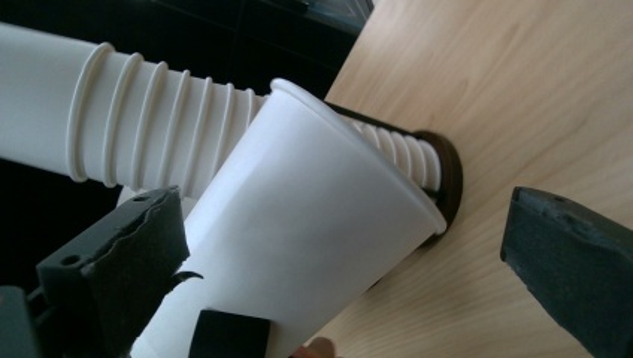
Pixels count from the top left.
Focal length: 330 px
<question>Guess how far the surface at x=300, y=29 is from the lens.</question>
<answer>Somewhere near 1451 millimetres.</answer>
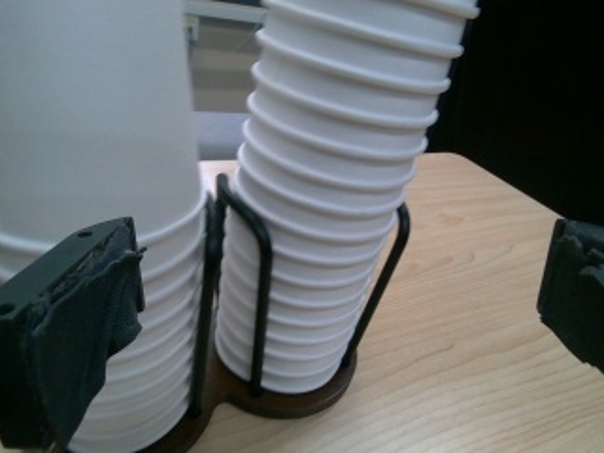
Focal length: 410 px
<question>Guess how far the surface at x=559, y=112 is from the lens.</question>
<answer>Somewhere near 1189 millimetres.</answer>
